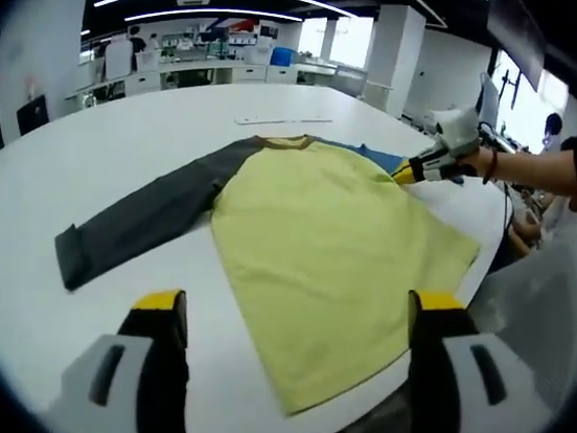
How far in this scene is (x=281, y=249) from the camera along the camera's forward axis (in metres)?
0.24

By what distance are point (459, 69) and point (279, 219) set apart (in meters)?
4.96

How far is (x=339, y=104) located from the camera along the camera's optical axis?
0.83 meters

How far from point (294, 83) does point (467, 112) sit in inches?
100.08

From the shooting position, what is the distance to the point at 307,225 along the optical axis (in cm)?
27.4

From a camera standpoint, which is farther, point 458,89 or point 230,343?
point 458,89

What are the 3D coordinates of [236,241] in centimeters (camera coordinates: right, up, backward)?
(-5.8, -2.8, -24.3)

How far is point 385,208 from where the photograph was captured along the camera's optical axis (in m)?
0.32

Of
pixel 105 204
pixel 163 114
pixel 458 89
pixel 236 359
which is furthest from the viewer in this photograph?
pixel 458 89

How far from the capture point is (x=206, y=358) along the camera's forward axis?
144 millimetres

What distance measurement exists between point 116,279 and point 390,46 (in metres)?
4.66

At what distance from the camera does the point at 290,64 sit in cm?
218.2

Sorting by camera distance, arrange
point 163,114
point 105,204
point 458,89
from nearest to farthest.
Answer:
point 105,204 → point 163,114 → point 458,89

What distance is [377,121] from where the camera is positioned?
28.31 inches

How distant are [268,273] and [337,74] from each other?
9.761 ft

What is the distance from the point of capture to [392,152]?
1.692 feet

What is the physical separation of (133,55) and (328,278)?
2.62 metres

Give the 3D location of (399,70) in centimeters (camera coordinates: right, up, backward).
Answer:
(207.4, 268.8, -305.6)

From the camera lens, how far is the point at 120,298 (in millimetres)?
161

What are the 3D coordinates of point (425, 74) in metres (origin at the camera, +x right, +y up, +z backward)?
(2.921, 2.960, -3.275)

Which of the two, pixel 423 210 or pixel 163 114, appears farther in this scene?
pixel 163 114

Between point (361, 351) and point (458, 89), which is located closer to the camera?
point (361, 351)

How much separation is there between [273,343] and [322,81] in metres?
3.25
